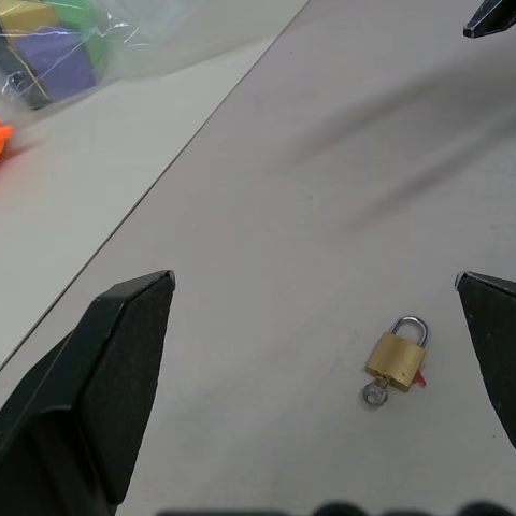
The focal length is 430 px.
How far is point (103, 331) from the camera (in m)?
0.07
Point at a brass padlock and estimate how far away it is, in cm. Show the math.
Position in the image: (393, 364)
Edge pixels: (374, 351), (416, 372)
Size in the image = √((416 − 374)² + (372 − 351)²) = 47 px
Actual size ≈ 2.2 cm
Distance from the camera = focal length × actual size / size in the image = 430 × 2.2 / 47 = 20.1 cm
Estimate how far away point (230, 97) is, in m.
0.40
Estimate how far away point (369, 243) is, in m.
0.26
